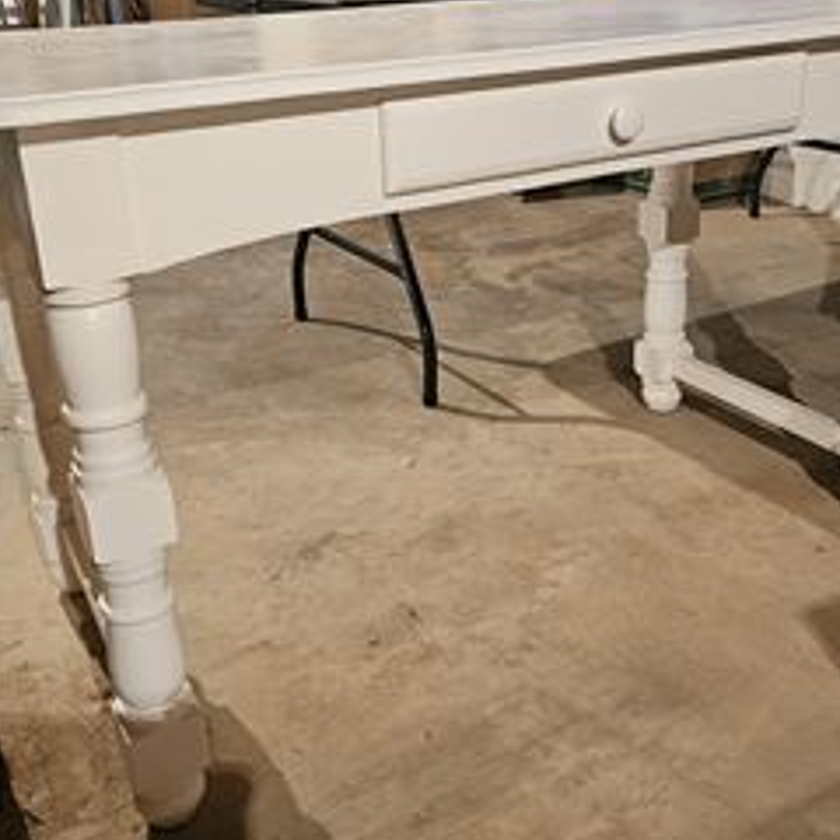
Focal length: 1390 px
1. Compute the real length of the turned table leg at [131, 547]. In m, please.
0.53
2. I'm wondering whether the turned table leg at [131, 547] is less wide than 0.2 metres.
yes
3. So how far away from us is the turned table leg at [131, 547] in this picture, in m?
1.38
